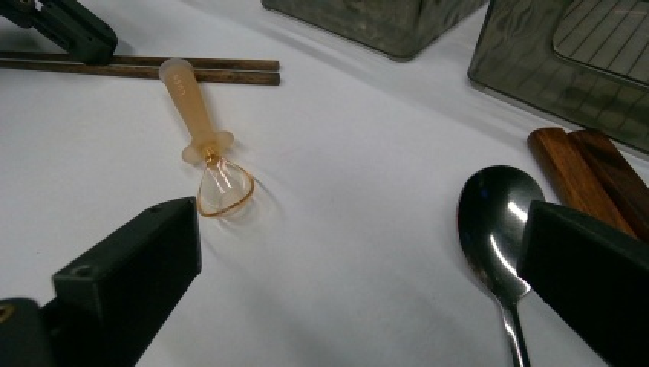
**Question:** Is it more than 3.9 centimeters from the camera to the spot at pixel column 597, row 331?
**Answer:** Yes

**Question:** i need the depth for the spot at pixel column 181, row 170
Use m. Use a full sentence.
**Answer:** Seen from the camera, the spot at pixel column 181, row 170 lies at a depth of 0.170 meters.

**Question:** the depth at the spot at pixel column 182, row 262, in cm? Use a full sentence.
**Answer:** The spot at pixel column 182, row 262 sits 8.2 centimeters from the camera.

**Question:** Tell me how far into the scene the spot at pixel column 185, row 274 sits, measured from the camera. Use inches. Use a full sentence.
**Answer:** The camera is separated from the spot at pixel column 185, row 274 by 3.3 inches.

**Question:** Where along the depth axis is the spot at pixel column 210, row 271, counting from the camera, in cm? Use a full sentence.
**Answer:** The distance from the camera to the spot at pixel column 210, row 271 is 13.5 centimeters.

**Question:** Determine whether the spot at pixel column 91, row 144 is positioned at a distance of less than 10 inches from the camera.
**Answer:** Yes

